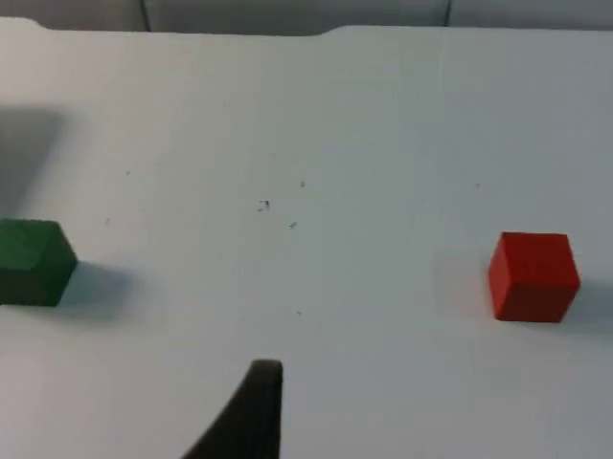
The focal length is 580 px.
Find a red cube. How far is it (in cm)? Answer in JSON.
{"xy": [533, 275], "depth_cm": 41.7}
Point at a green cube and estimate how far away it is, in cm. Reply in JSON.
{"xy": [35, 261], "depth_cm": 44.0}
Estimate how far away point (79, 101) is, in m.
0.659
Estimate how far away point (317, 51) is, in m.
0.714
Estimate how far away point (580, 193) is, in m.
0.540
